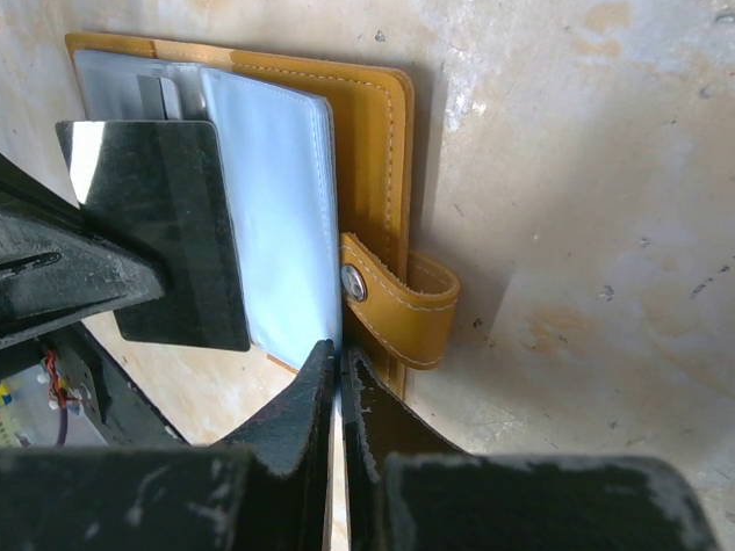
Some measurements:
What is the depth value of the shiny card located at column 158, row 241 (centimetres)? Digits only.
17.1
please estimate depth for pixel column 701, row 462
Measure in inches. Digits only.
3.8
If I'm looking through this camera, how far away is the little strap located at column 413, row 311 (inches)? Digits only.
4.3
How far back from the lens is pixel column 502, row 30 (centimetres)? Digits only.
9.1
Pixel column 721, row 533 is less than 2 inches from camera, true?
no
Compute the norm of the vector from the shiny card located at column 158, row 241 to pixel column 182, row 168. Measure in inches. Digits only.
1.2
